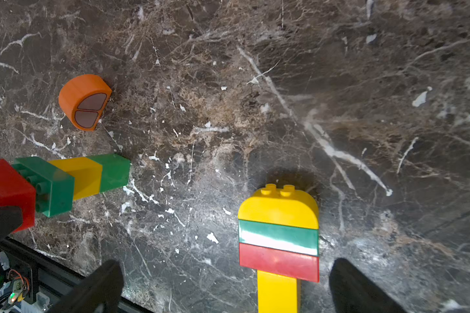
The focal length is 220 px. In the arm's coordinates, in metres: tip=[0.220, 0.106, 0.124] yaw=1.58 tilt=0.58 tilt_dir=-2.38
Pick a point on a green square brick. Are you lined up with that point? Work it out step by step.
Green square brick: at (114, 169)
Going straight down, the gripper lands at: (272, 209)
Offset right in the picture ≈ -0.186 m
Offset up in the picture ≈ 0.018 m
Picture right, in the arm's axes = (cos(yaw), sin(yaw)) = (cos(1.58), sin(1.58)) = (-0.009, 1.000)
Picture up, in the arm's axes = (-sin(yaw), cos(yaw)) = (-1.000, -0.009)
Move = offset right · picture right + offset up · picture up = -0.186 · (-0.009, 1.000) + 0.018 · (-1.000, -0.009) = (-0.016, -0.186) m
Goal = tip + move = (0.220, 0.106) + (-0.016, -0.186) = (0.204, -0.080) m
Distance to move = √((-0.016)² + (-0.186)²) = 0.187 m
Lined up (within 0.02 m)? 0.187 ≥ 0.02, so no
